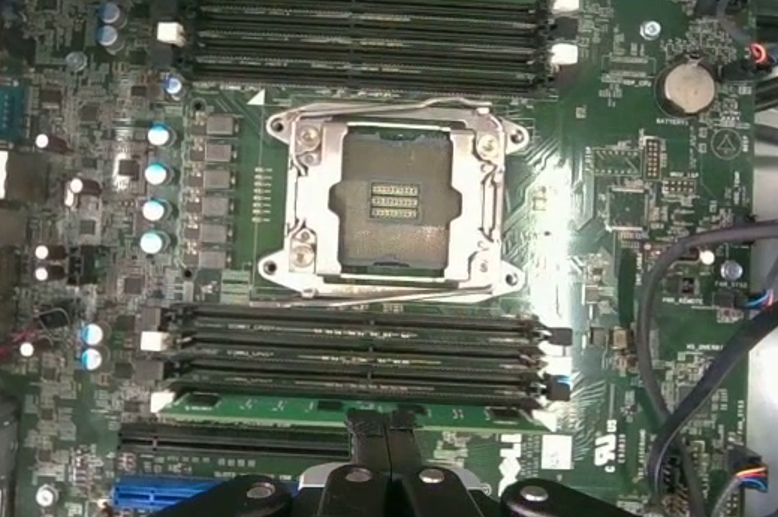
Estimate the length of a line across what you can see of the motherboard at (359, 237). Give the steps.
True size ≈ 29.0 cm
Edges: (23, 263), (748, 208)
Apparent size = sqrt((748 - 23)^2 + (263 - 208)^2) = 727 px
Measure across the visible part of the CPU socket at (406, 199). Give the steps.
True size ≈ 8.3 cm
Edges: (287, 195), (501, 203)
Apparent size = sqrt((501 - 287)^2 + (203 - 195)^2) = 214 px
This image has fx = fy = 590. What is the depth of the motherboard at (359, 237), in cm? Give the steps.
Distance from the camera = focal length * true size / apparent size = 590 * 29.0 / 727 = 23.5 cm
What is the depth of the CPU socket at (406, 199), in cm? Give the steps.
Distance from the camera = focal length * true size / apparent size = 590 * 8.3 / 214 = 22.9 cm
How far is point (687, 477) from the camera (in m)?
0.221
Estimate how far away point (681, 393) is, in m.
0.231
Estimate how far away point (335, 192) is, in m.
0.229
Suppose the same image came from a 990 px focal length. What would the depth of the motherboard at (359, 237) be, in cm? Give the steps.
Distance from the camera = focal length * true size / apparent size = 990 * 29.0 / 727 = 39.5 cm
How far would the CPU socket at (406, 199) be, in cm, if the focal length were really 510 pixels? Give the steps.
Distance from the camera = focal length * true size / apparent size = 510 * 8.3 / 214 = 19.8 cm
